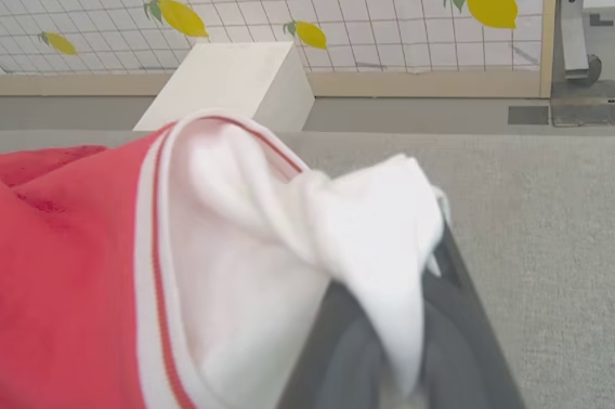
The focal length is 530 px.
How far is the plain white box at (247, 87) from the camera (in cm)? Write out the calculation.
True size: about 27.3 cm
Edge pixels: (165, 87), (309, 87)
Size in the image = 309 - 165 = 144 px
Distance = focal length * true size / size in the image = 530 * 27.3 / 144 = 100.5 cm
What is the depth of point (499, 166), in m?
0.439
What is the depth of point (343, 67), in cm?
105.7
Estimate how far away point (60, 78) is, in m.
1.264
